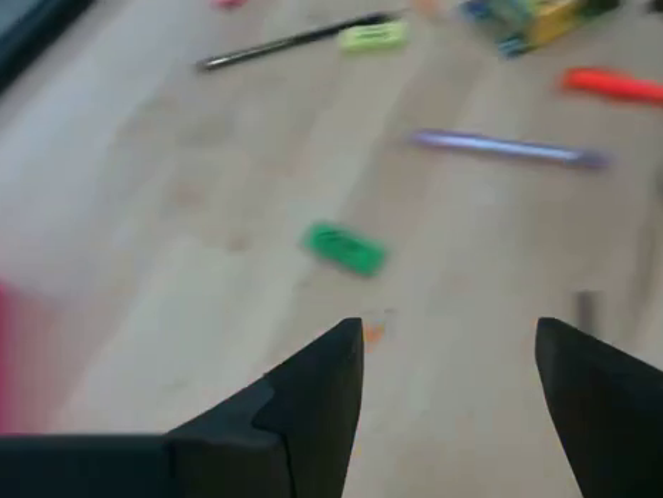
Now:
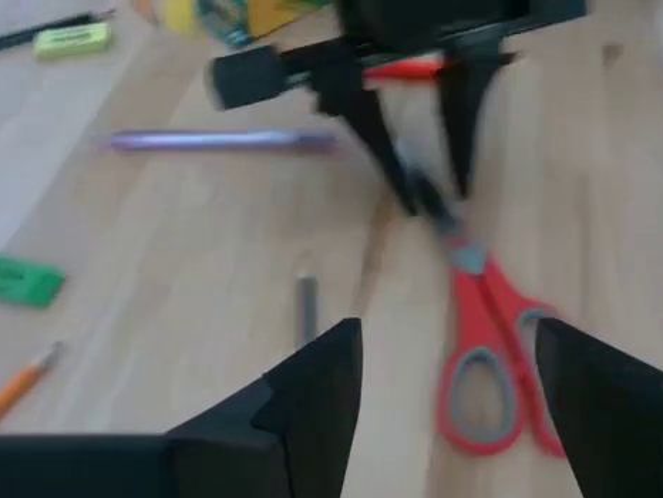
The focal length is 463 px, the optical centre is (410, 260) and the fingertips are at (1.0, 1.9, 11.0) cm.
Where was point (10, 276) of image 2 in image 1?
[349, 247]
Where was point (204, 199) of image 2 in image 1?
[491, 201]
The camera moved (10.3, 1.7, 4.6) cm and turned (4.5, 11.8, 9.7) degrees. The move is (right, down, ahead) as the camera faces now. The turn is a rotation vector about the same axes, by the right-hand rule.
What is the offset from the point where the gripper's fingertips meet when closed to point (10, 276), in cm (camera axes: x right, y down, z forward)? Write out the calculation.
In image 1: (349, 247)
Lens distortion: small
Corrected for the turn = (349, 247) rotated by (-4.5, -11.8, -9.7) degrees = (250, 303)
Shift in x = 250 - 10 = 240 px
Pixels from centre = 250 - 410 = -160 px
Depth = (focal length · move right - pixels from centre · move ahead) / shift = (463 · 10.3 - (-160) · 4.6) / 240 = (4768.9 - (-736)) / 240 = 5504.9 / 240 = 22.9 cm
Right of the camera ≈ -20.1 cm
Down from the camera ≈ 0.8 cm
Offset = (right, down, depth) - fingertips = (-20.1, 0.8, 22.9) - (1.0, 1.9, 11.0) = (-21.1, -1.1, 11.9) cm
Would closing now pinch that exact spot? no
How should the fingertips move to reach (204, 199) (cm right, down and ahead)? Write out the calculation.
In image 1: (491, 201)
Lens distortion: small
Corrected for the turn = (491, 201) rotated by (-4.5, -11.8, -9.7) degrees = (387, 234)
Shift in x = 387 - 204 = 183 px
Pixels from centre = 387 - 410 = -23 px
Depth = (focal length · move right - pixels from centre · move ahead) / shift = (463 · 10.3 - (-23) · 4.6) / 183 = (4768.9 - (-105.8)) / 183 = 4874.7 / 183 = 26.6 cm
Right of the camera = (x - centre x) · depth / focal length = (204 - 410) · 26.6 / 463 = -11.8 cm
Down from the camera = (y - centre y) · depth / focal length = (199 - 260) · 26.6 / 463 = -3.5 cm
Offset = (right, down, depth) - fingertips = (-11.8, -3.5, 26.6) - (1.0, 1.9, 11.0) = (-12.8, -5.4, 15.6) cm
Would closing now pinch that exact spot? no
